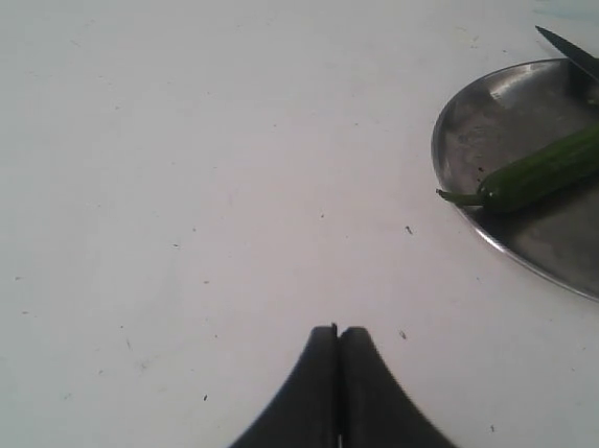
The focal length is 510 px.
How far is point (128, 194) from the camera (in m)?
0.363
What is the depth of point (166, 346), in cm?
26.9
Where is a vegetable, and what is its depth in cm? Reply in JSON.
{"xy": [581, 154], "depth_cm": 34.1}
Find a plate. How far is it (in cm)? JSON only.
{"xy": [596, 237], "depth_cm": 31.7}
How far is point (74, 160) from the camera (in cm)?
39.6
